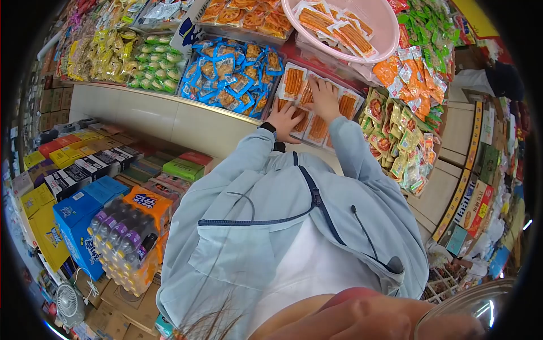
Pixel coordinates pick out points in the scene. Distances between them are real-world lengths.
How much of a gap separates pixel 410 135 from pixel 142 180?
4.260ft

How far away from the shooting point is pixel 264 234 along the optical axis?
0.593 ft

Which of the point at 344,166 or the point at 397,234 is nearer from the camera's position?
the point at 397,234

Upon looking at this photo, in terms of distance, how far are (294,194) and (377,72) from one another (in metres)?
0.453

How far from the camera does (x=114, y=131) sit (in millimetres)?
1184

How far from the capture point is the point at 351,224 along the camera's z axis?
20.5 centimetres

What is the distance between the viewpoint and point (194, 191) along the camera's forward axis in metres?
0.255

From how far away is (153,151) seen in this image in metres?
1.168

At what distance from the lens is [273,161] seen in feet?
1.583

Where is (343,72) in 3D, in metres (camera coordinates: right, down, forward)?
(0.243, -0.336, 0.468)

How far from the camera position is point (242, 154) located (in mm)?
398

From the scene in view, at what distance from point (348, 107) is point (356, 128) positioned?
0.158 meters

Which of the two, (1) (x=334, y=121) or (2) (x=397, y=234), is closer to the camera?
(2) (x=397, y=234)

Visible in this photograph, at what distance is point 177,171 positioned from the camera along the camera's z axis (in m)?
1.013

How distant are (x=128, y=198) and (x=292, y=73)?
33.33 inches

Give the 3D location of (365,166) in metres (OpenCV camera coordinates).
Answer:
(0.225, -0.019, 0.367)

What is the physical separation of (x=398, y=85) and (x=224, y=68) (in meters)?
0.544

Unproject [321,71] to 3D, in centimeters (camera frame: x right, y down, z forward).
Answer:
(17.7, -34.8, 50.3)

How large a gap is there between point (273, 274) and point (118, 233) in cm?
62.4

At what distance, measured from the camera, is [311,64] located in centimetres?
50.2
